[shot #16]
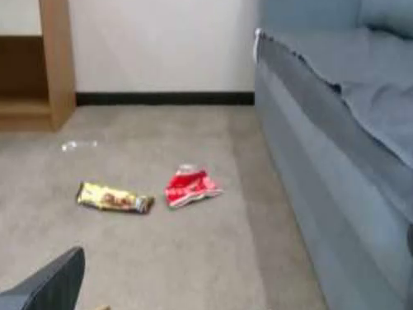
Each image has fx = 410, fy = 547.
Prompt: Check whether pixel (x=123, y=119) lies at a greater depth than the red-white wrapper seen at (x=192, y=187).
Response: Yes

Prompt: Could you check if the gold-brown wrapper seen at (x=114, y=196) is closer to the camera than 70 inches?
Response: Yes

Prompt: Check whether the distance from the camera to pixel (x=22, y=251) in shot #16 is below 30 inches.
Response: No

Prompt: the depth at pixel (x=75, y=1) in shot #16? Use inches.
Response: ~70.6 inches

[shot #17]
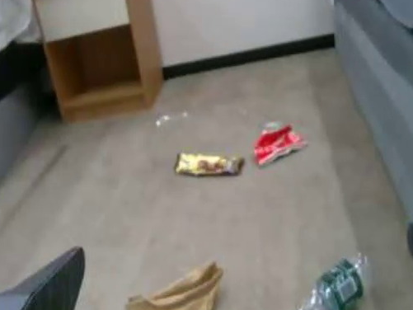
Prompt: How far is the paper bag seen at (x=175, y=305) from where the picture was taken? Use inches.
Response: ~28.9 inches

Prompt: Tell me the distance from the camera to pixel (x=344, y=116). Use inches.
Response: ~51.3 inches

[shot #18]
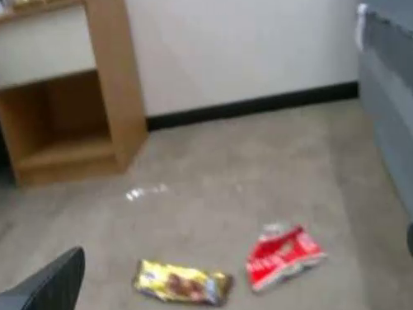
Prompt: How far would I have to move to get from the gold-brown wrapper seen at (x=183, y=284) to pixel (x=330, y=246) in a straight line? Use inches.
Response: ~12.2 inches

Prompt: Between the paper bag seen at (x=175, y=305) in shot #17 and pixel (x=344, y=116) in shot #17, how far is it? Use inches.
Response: ~32.0 inches

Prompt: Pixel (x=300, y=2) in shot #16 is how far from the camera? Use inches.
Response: ~64.4 inches

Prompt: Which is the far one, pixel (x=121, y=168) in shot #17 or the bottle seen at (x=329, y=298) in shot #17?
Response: Pixel (x=121, y=168) in shot #17

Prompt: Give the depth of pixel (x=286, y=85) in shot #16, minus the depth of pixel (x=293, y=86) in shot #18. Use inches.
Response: -20.3 inches

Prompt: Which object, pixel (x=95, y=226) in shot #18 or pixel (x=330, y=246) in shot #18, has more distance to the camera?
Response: Pixel (x=95, y=226) in shot #18

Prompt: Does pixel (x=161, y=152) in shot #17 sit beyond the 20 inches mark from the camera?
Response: Yes

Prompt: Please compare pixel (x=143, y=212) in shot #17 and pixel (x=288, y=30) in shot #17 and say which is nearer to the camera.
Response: Pixel (x=143, y=212) in shot #17

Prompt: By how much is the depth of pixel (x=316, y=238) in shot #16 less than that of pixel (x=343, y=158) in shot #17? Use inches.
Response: 13.1 inches

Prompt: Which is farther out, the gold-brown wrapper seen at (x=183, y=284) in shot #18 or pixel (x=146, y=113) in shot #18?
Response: Pixel (x=146, y=113) in shot #18

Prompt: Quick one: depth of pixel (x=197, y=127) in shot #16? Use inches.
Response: ~64.7 inches

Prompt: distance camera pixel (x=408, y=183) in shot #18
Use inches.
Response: ~29.8 inches

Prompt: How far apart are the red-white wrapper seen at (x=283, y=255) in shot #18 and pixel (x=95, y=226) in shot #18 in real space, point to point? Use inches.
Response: ~21.8 inches

